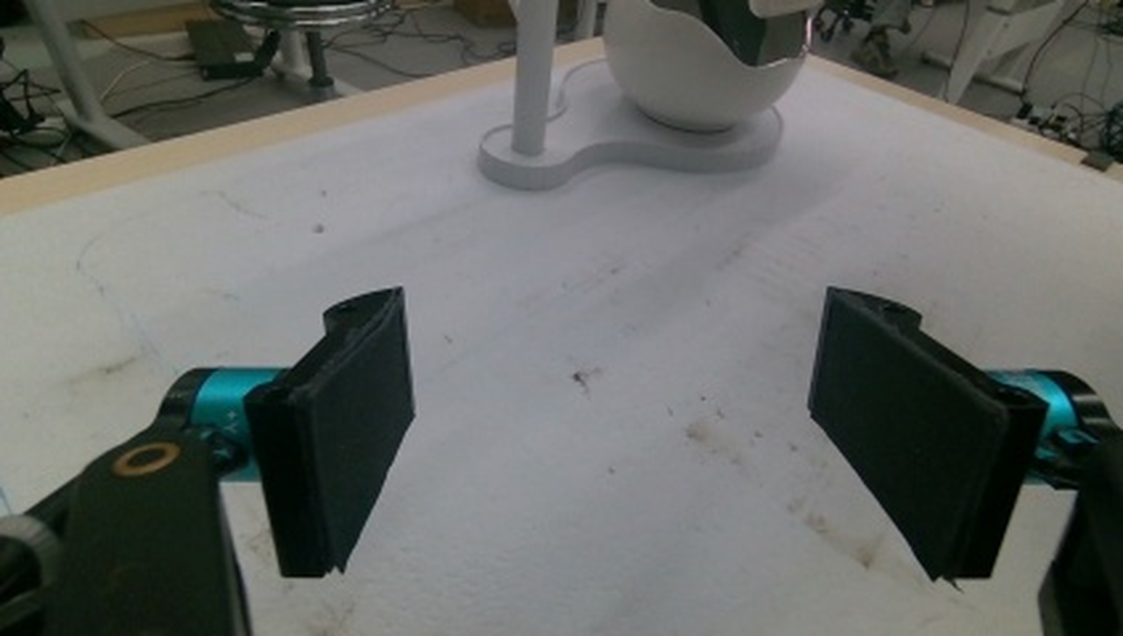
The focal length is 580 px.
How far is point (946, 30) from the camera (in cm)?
263.7
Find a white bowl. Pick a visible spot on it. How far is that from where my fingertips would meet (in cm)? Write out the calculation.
Where the fingertips would meet: pixel (613, 350), depth ≈ 11.2 cm
White bowl: pixel (679, 72), depth ≈ 34.9 cm
Ahead = object depth - fingertip depth = 34.9 - 11.2 = 23.7 cm
Right of the fingertips ≈ 6.3 cm
Down from the fingertips ≈ -15.5 cm
Total distance = √(ahead² + right² + down²) = √(23.7² + 6.3² + (-15.5)²) = 29.0 cm
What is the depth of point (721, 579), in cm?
18.0
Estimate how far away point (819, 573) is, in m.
0.185
